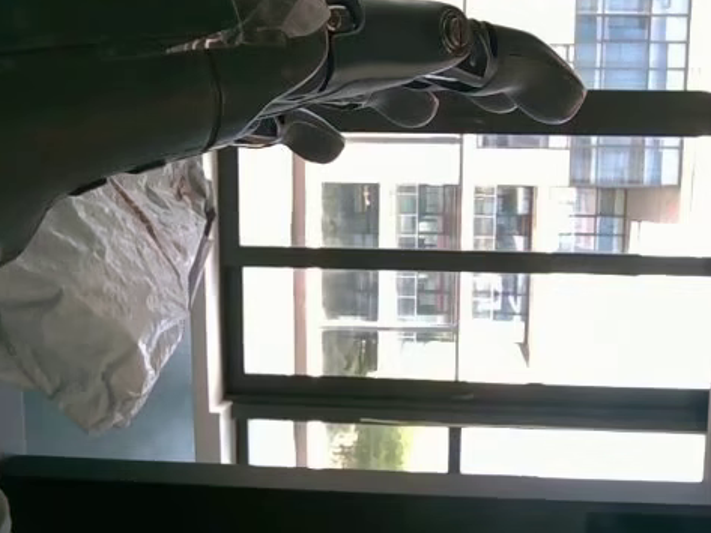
1. Has pixel (x=296, y=189) got more than 1.6 metres of space between it and the camera?
Yes
2. Has pixel (x=680, y=350) got more than 5 metres of space between it and the camera?
No
3. Has pixel (x=571, y=307) got more than 1 metre of space between it and the camera?
Yes
4. Has pixel (x=660, y=125) got more than 0.86 metres of space between it and the camera?
Yes
5. Has pixel (x=384, y=245) got more than 4.4 metres of space between it and the camera?
No
6. Has pixel (x=654, y=337) got more than 3 metres of space between it and the camera?
No
7. Next, the distance between pixel (x=384, y=245) and pixel (x=296, y=189). Report lengths in m. Tell me briefly.
Approximately 0.34 metres.
